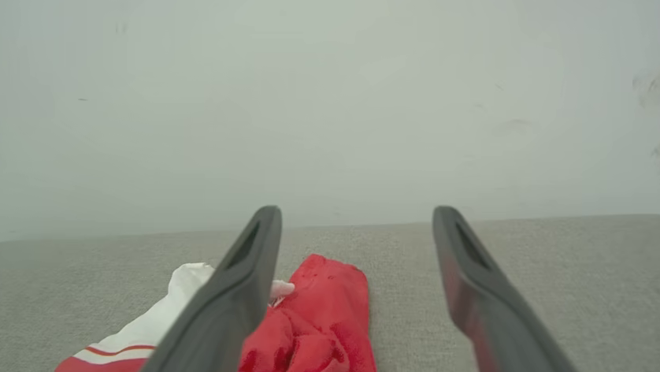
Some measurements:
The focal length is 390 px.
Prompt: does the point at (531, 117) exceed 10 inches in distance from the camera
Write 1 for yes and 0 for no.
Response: 1

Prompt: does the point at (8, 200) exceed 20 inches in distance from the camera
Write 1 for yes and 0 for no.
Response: 1

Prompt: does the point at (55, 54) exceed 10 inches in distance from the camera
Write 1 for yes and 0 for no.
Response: 1

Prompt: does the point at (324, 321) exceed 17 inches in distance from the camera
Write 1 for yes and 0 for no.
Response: 0

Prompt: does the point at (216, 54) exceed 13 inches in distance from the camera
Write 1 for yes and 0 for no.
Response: 1

